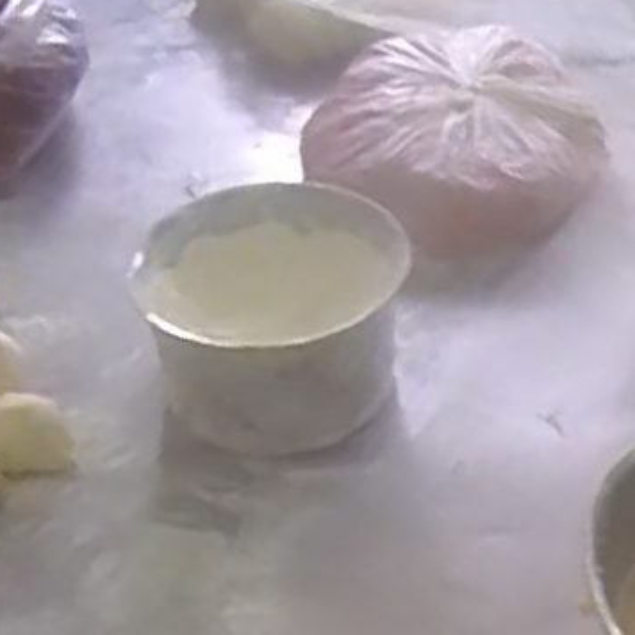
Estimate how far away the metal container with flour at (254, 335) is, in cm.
72.2
